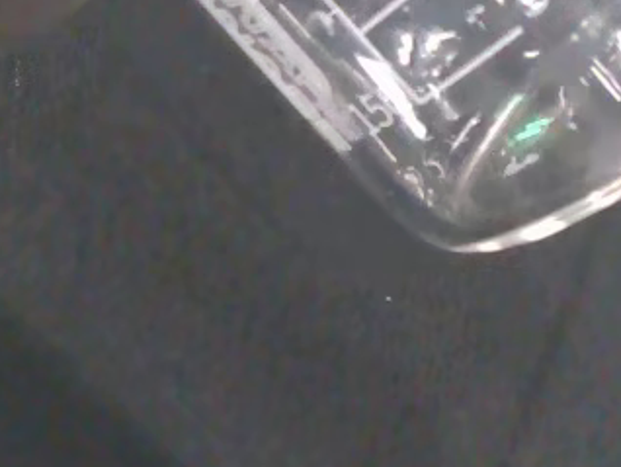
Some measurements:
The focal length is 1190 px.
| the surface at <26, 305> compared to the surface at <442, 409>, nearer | surface at <26, 305> |
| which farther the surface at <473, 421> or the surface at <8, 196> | surface at <473, 421> |
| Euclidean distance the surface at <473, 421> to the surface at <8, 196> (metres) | 0.133 |
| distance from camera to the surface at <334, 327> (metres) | 0.288 |
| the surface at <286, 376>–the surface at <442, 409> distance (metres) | 0.048 |
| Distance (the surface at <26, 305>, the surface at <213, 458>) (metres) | 0.053 |
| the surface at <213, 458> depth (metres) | 0.259 |
